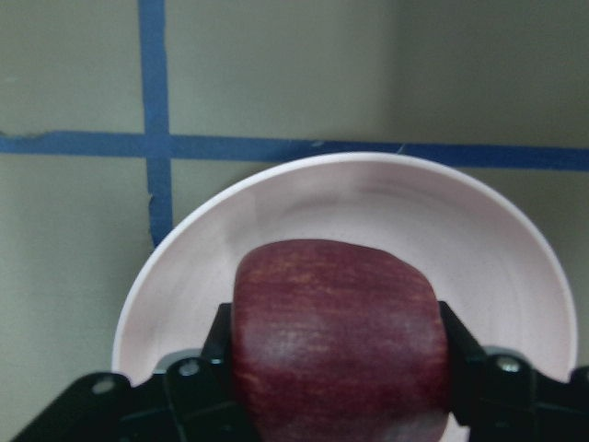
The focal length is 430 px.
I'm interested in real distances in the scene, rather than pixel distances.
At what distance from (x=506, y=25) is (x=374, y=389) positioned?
14.8cm

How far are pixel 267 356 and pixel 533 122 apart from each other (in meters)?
0.149

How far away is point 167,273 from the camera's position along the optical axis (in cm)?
17.2

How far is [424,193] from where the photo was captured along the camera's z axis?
0.172 metres

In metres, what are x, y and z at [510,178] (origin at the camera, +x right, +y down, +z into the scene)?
(0.092, -0.018, 0.190)

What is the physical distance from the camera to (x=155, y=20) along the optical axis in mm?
164

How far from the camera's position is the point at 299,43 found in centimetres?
16.9

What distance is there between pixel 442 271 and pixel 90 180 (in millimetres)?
158

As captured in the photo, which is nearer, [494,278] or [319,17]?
[319,17]

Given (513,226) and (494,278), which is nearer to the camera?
(513,226)

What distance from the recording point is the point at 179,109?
174mm

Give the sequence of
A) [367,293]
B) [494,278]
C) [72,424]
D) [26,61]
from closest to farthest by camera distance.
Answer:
[72,424], [367,293], [26,61], [494,278]

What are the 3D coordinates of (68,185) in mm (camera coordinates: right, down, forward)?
(-98, -14, 180)

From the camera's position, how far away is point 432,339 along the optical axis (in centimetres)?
12.4

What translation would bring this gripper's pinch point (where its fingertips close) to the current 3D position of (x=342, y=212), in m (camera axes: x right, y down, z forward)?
(0.006, -0.042, 0.024)

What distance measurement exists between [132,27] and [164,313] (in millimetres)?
116

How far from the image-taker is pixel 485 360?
0.362 ft

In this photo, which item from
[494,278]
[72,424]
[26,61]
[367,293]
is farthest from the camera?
[494,278]

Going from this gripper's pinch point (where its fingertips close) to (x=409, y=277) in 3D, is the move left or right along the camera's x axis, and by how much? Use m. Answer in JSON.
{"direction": "right", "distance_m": 0.022}

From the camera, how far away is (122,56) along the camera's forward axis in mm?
167

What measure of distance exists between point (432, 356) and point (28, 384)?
19.4cm

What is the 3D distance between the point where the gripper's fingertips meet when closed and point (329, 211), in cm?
4.8

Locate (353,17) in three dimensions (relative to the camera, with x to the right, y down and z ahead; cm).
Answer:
(2.0, -7.9, 16.7)

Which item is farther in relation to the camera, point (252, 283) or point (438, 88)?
point (438, 88)

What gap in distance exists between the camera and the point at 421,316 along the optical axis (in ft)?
0.415

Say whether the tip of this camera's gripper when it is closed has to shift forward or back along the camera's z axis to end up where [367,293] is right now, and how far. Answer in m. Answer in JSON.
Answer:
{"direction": "back", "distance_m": 0.033}

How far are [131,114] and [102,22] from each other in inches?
1.37
